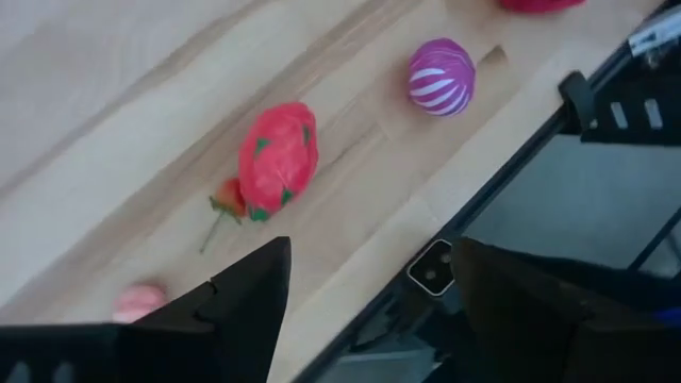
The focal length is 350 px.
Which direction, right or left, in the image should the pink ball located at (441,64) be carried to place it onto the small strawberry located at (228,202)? left
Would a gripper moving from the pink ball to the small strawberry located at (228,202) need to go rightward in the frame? no
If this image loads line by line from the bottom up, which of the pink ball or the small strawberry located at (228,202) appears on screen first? the small strawberry
